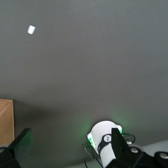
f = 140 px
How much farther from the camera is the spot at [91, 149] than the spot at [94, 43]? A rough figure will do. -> 207mm
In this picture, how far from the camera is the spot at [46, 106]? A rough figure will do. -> 637mm
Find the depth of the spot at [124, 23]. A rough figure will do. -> 555mm
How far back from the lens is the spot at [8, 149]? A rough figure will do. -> 101mm
